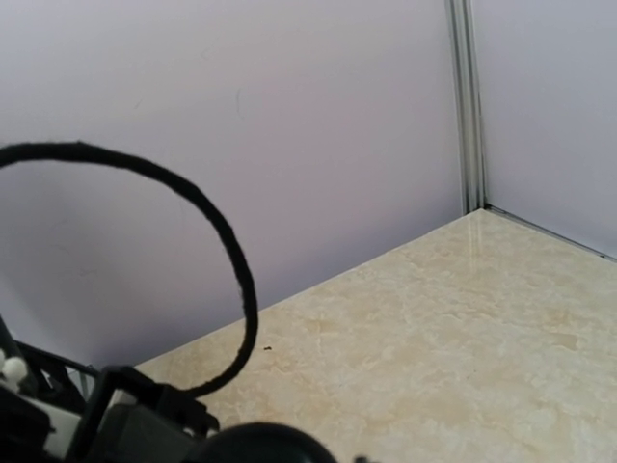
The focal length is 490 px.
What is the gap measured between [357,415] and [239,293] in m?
0.314

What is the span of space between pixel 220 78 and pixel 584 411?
0.590 meters

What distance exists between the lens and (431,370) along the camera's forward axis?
549 millimetres

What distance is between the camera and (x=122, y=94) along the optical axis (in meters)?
0.586

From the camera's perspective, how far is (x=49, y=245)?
1.967ft

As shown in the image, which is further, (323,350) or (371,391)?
(323,350)

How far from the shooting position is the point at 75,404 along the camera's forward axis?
0.277 metres

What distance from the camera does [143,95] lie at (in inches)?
23.57

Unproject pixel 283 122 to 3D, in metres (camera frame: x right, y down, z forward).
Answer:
(-0.029, -0.159, 0.706)

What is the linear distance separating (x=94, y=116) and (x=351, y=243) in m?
0.461

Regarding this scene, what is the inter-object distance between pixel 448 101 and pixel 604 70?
11.49 inches

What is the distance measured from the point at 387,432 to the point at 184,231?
1.267ft

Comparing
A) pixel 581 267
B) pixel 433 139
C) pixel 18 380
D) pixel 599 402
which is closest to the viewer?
pixel 18 380

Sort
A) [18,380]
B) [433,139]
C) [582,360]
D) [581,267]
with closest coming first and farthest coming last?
[18,380], [582,360], [581,267], [433,139]

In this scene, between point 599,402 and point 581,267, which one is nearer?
point 599,402

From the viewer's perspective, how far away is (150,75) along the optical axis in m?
0.595

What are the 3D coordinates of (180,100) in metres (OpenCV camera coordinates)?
(-0.161, -0.172, 0.624)

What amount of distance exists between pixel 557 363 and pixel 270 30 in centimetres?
56.0

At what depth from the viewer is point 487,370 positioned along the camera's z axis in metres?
0.528

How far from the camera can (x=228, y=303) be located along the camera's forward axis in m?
0.759

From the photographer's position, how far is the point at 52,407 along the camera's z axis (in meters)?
0.167

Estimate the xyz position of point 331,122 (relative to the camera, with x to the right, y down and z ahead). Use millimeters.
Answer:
(42, -169, 744)

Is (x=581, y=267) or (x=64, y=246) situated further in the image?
(x=581, y=267)
